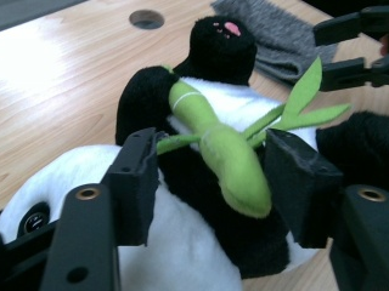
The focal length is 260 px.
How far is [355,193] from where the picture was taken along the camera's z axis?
6.8cm

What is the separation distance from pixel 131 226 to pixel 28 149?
0.204 metres

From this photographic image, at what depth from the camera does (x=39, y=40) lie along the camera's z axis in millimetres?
311

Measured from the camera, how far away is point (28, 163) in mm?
225

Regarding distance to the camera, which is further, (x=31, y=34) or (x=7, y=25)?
(x=7, y=25)

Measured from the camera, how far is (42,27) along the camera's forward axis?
1.070 feet

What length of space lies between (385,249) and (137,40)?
0.343 m

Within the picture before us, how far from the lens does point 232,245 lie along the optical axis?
0.131 meters

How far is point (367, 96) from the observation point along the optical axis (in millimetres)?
334

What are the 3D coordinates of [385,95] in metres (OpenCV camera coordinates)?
(0.241, -0.064, 0.340)

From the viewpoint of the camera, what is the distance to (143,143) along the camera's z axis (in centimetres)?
9.0

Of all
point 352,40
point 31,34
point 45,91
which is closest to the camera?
point 45,91

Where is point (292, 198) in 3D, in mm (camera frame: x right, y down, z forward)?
(29, 16, 79)

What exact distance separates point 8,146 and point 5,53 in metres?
0.132

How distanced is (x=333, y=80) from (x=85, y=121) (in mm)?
228

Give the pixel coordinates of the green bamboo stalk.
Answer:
(227, 154)

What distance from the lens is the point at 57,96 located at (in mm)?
269

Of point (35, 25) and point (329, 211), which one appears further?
point (35, 25)
